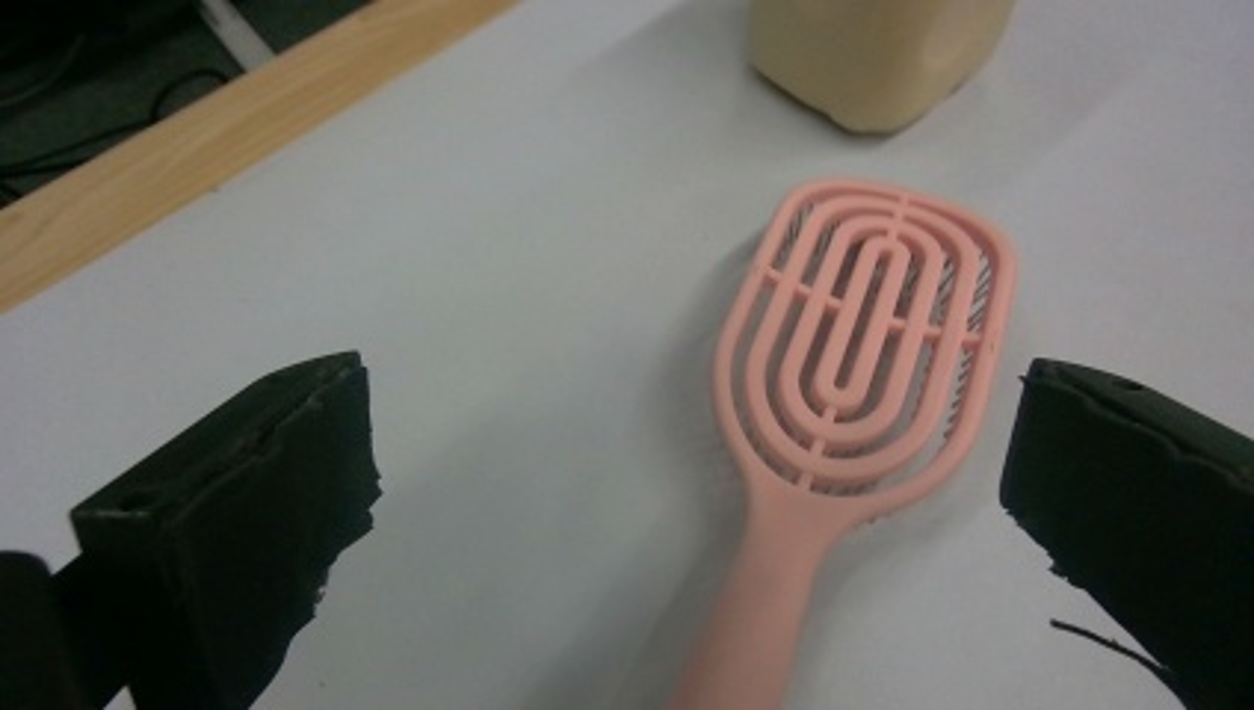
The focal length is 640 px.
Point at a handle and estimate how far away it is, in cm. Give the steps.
Location: (737, 670)
Endpoints: (714, 609), (792, 643)
Size in pixels = sqrt((792 - 714)^2 + (643 - 609)^2) = 85 px
Physical size ≈ 2.0 cm
Distance = focal length * physical size / size in pixels = 640 * 2.0 / 85 = 15.1 cm
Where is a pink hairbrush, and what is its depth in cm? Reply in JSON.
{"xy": [859, 344], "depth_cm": 18.4}
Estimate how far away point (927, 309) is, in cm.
18.2
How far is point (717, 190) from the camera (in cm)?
25.3
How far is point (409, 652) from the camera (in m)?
0.18
